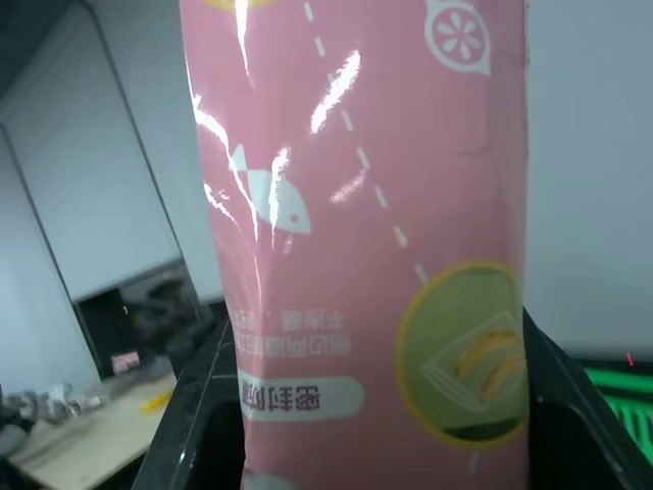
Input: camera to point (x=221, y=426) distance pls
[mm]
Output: Estimated at 61 millimetres.
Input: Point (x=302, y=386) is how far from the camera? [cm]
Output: 5.9 centimetres from the camera.
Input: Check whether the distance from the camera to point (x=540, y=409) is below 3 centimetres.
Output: no
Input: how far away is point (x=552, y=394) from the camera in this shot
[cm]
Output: 6.3 centimetres, roughly.
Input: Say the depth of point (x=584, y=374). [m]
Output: 0.066 metres.
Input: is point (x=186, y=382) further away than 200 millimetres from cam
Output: no
